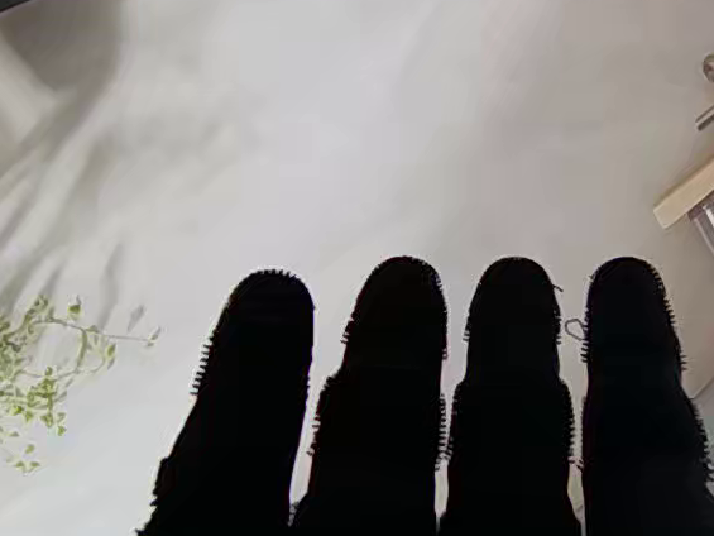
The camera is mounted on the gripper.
The spot at (12, 470) — depth, in meters? Just the number. 0.550
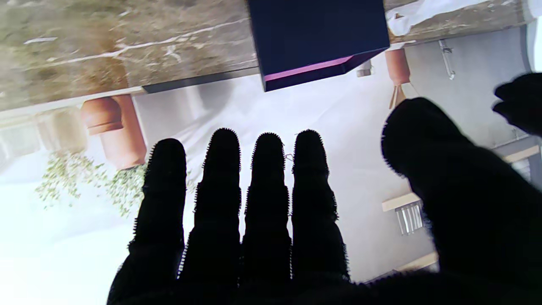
The spot at (52, 30) — depth, in meters? Just the number. 0.201
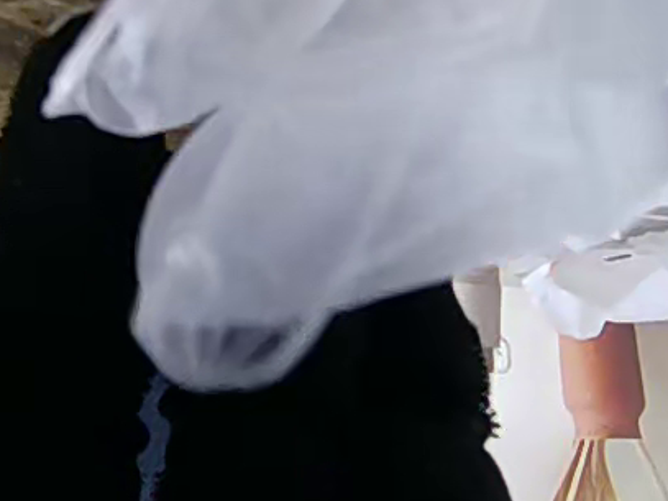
The spot at (526, 490) — depth, in meters? Just the number. 0.667
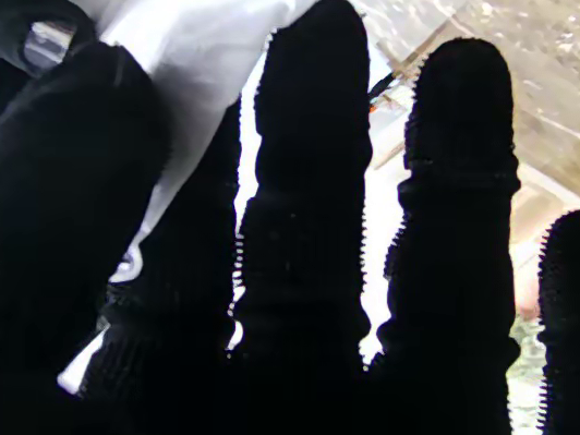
The spot at (424, 260) — depth, in meters? Just the number. 0.118
